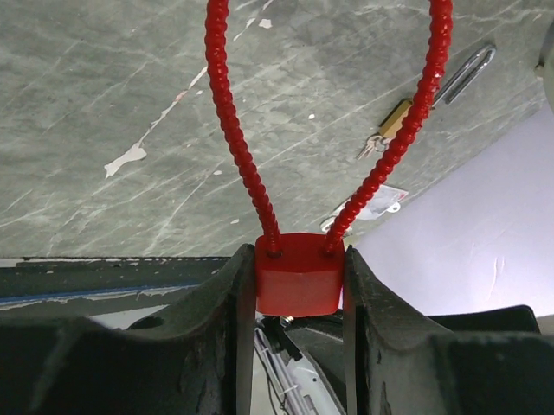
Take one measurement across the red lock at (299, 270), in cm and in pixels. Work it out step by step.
Actual span ≈ 3.1 cm
Opposite edges: (299, 233), (299, 316)
Span in the image = 316 - 233 = 83 px
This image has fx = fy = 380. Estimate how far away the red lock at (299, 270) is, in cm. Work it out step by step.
Depth = focal length × actual span / span in the image = 380 × 3.1 / 83 = 14.2 cm
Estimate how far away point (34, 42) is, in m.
0.167
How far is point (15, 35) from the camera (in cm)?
16.1
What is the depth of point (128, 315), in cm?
47.6
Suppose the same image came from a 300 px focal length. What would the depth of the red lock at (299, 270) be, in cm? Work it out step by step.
Depth = focal length × actual span / span in the image = 300 × 3.1 / 83 = 11.2 cm
